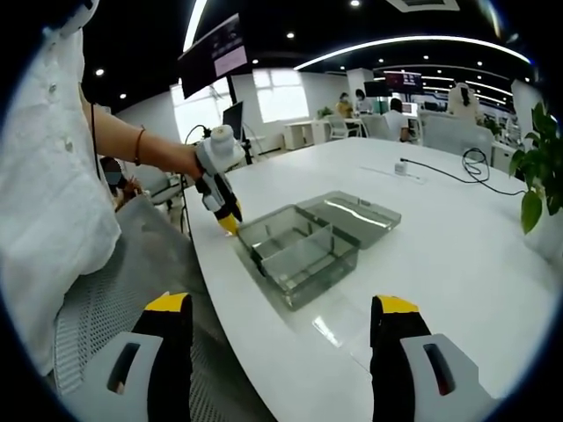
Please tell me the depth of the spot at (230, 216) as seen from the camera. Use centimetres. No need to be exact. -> 34 cm
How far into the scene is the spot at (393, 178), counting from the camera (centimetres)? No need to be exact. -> 48 cm
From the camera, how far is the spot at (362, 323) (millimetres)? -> 167 mm
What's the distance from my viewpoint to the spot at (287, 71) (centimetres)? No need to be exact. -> 452 cm
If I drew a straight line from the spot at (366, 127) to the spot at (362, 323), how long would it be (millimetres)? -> 2330 mm
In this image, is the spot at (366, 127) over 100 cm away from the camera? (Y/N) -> Y
